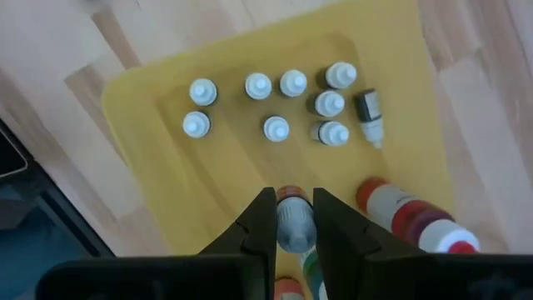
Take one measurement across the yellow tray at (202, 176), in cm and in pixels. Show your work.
Physical span: about 26.5 cm
Edges: (123, 153), (433, 100)
Span in the image = sqrt((433 - 123)^2 + (153 - 100)^2) = 314 px
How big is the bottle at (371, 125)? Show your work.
Physical span: about 5.0 cm
Edges: (364, 90), (376, 147)
Span in the image = sqrt((376 - 364)^2 + (147 - 90)^2) = 58 px
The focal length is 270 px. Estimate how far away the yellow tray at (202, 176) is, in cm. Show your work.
Depth = focal length * physical span / span in the image = 270 * 26.5 / 314 = 22.8 cm
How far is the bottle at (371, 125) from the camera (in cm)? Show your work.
Depth = focal length * physical span / span in the image = 270 * 5.0 / 58 = 23.3 cm
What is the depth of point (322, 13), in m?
0.212
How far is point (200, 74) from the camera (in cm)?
21.0
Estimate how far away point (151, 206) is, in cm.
22.5
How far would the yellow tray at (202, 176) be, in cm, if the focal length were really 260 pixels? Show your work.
Depth = focal length * physical span / span in the image = 260 * 26.5 / 314 = 21.9 cm
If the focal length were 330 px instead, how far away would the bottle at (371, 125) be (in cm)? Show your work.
Depth = focal length * physical span / span in the image = 330 * 5.0 / 58 = 28.4 cm
